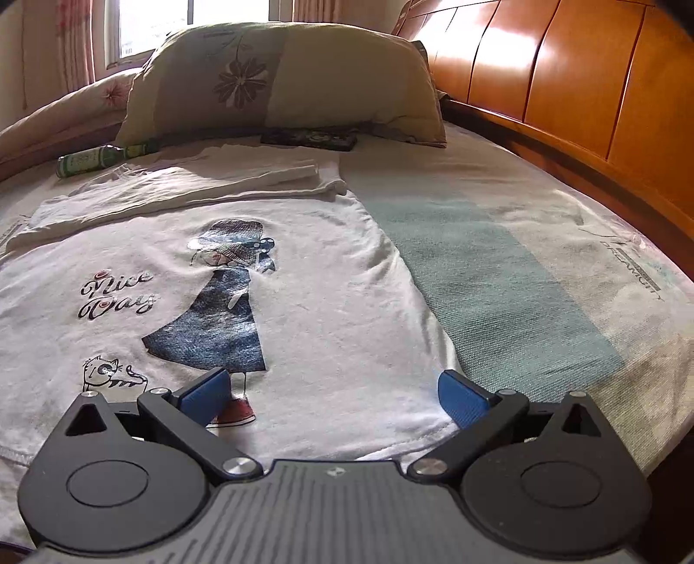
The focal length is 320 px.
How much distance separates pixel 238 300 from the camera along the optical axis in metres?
0.20

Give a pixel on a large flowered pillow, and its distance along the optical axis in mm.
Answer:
(282, 83), 493 mm

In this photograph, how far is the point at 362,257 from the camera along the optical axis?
0.23 meters

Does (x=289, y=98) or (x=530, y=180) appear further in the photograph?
(x=289, y=98)

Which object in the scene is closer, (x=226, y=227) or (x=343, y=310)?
(x=343, y=310)

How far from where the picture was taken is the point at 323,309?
0.19m

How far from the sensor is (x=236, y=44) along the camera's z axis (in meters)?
0.47

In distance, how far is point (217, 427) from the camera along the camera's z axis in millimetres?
129

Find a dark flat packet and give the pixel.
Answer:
(309, 137)

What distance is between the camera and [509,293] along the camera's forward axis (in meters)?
0.20

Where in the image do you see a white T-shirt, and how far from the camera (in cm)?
(321, 269), 22.1 cm

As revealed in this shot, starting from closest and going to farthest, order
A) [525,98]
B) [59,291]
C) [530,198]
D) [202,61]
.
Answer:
1. [59,291]
2. [530,198]
3. [202,61]
4. [525,98]

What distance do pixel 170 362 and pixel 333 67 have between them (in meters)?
0.58

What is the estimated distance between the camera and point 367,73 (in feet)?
1.64

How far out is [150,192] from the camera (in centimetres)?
32.1

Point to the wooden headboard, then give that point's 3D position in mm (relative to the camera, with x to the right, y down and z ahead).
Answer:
(564, 83), at (470, -442, 424)

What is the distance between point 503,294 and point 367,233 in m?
0.11

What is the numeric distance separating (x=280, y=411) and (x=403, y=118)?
571 millimetres

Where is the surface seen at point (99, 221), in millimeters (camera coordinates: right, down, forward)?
(-258, -85, 279)

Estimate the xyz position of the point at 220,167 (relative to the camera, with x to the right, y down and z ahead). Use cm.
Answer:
(-15.1, -17.2, 38.1)

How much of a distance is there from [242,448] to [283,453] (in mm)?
18

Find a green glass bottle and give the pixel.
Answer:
(94,158)
